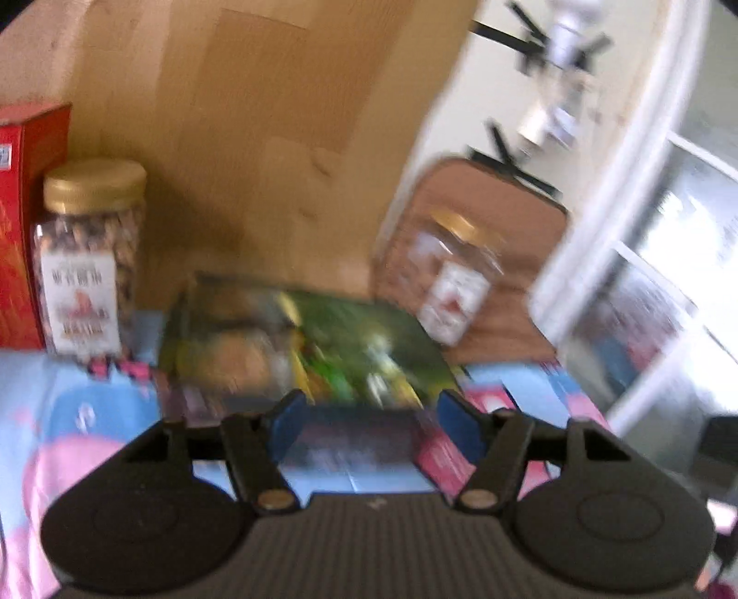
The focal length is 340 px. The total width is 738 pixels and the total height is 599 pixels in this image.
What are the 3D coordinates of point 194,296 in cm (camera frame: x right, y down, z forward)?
(-13.5, -1.5, 23.0)

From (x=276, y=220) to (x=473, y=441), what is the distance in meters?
0.34

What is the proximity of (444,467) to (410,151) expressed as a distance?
0.35 meters

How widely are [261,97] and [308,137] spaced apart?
7.0 centimetres

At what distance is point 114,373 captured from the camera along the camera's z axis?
8.72 inches

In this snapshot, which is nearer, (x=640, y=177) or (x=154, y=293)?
(x=154, y=293)

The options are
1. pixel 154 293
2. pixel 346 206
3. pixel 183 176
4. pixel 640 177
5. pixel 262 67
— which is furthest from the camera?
pixel 640 177

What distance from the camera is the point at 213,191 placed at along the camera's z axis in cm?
31.9

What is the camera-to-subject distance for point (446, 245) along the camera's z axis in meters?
0.37

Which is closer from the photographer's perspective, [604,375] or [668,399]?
[668,399]

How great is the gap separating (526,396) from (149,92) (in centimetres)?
56.5

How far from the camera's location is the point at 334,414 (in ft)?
0.67

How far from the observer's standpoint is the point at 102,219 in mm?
178

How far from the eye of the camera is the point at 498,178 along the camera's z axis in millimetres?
439

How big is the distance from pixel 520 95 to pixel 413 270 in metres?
0.30

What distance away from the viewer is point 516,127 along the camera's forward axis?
0.41 meters

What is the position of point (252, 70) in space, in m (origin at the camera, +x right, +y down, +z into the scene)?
(-0.120, -0.239, 0.253)

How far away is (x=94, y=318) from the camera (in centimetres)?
19.9

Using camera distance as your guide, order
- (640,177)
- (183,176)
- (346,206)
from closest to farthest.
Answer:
(183,176)
(346,206)
(640,177)

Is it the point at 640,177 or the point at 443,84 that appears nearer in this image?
the point at 443,84

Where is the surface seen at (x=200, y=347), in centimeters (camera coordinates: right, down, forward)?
(-10.7, 1.8, 18.8)

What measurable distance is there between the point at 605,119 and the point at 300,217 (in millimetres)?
582

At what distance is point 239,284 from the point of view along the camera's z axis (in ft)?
0.86
